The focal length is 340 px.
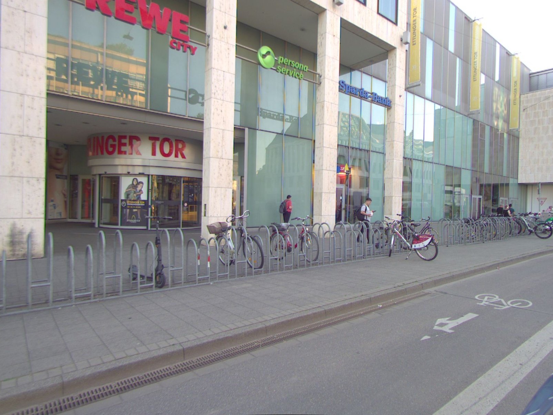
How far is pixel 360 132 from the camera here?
20465 millimetres

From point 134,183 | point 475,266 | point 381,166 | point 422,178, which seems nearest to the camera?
point 475,266

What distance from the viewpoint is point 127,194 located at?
51.2ft

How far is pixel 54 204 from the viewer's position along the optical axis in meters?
18.7

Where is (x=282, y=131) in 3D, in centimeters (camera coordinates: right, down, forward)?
(29, -359, 1684)

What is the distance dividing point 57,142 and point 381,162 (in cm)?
1870

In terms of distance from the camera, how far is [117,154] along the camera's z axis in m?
15.1

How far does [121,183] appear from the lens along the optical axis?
15620 millimetres

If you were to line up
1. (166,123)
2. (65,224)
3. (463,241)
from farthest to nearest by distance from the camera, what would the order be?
1. (65,224)
2. (166,123)
3. (463,241)

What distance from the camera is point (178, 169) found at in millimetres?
15969

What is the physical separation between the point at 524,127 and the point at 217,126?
133 ft

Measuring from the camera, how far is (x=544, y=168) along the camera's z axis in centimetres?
3628

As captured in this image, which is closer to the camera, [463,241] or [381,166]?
[463,241]

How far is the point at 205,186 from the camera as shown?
36.5 feet

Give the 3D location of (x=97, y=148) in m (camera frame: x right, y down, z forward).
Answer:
(-7.98, -2.55, 15.58)

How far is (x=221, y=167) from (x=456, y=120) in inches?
966

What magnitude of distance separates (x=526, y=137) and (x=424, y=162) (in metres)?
21.7

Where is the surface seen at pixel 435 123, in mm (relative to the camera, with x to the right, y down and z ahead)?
(12271, -6219, 25971)

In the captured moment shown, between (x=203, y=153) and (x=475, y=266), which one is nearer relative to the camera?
(x=475, y=266)

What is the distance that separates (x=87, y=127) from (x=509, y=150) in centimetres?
4271

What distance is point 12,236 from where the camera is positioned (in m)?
7.95

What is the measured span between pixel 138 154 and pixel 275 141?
624 cm

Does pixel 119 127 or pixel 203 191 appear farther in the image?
pixel 119 127
